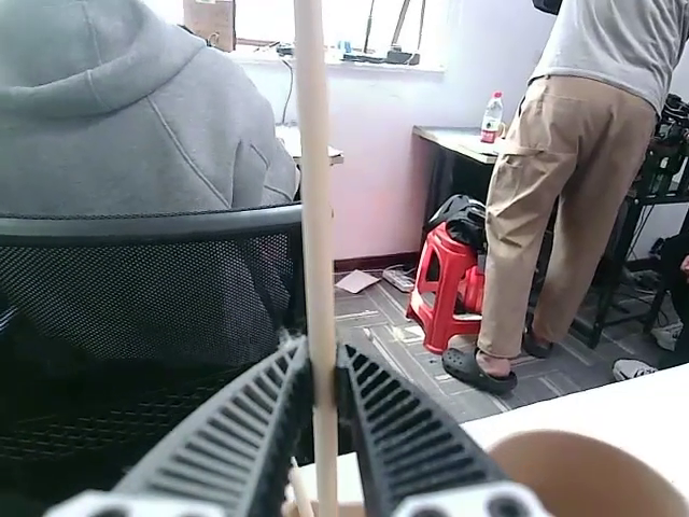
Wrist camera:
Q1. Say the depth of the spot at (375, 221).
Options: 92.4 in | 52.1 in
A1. 92.4 in

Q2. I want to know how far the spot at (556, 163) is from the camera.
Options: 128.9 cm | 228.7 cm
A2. 128.9 cm

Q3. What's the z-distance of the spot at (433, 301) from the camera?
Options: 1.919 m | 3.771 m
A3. 1.919 m

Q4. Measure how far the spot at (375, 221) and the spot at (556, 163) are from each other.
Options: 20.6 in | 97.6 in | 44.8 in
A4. 44.8 in

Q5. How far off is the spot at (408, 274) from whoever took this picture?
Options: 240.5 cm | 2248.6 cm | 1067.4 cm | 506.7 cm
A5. 240.5 cm

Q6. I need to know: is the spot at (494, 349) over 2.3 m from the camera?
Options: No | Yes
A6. No

